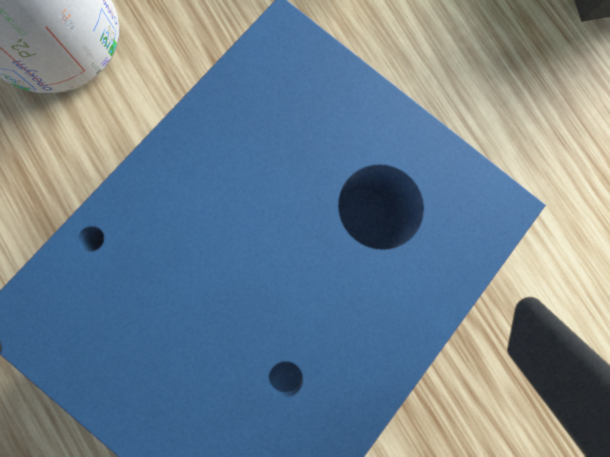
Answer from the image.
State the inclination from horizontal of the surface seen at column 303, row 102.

0°.

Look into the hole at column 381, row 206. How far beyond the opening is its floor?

0.029m.

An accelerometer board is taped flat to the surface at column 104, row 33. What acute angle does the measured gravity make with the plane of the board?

0°.

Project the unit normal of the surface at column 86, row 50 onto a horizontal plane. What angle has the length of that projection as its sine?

90°.

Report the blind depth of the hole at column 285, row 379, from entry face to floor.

0.006m.

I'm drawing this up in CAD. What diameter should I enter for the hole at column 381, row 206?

0.024m.

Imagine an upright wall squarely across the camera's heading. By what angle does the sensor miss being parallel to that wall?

81°.

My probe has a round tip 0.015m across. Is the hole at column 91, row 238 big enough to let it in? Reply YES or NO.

NO.

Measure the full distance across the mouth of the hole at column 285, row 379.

0.009m.

